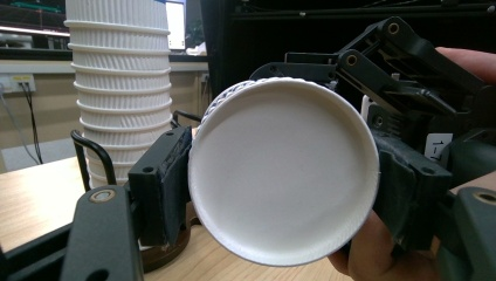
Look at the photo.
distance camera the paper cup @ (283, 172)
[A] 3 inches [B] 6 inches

[A] 3 inches

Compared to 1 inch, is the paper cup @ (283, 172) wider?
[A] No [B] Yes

[B] Yes

